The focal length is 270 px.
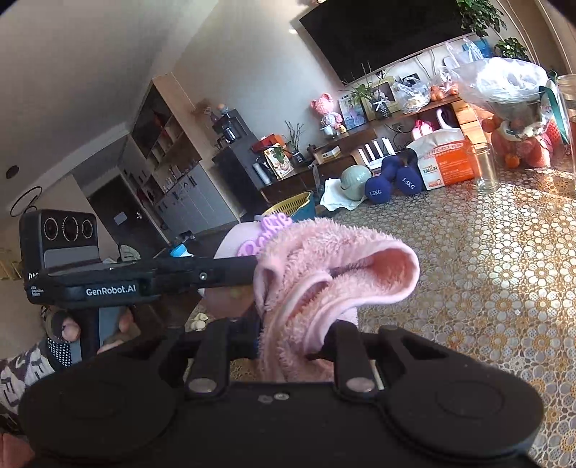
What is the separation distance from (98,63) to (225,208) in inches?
97.09

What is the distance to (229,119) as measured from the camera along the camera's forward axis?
2.626 metres

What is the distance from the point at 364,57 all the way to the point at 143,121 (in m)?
3.366

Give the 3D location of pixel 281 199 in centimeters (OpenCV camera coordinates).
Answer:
(-1.8, -46.3, 266.9)

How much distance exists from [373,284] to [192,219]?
4348 millimetres

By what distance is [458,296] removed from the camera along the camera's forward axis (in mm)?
256

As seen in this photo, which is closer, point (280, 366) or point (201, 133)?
point (280, 366)

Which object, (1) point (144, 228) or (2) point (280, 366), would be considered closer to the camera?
(2) point (280, 366)

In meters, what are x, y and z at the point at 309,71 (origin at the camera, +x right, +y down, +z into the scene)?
(0.226, -1.478, 1.918)

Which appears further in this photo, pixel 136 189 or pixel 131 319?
pixel 136 189

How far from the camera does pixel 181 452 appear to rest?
3.4 cm

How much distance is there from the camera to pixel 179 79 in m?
2.780

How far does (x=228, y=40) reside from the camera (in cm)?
207.6

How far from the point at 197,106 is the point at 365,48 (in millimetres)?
2168

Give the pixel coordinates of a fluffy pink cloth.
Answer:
(334, 273)

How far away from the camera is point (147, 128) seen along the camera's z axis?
11.375 feet

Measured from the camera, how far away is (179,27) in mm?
2018

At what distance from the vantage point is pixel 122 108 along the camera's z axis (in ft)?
10.157
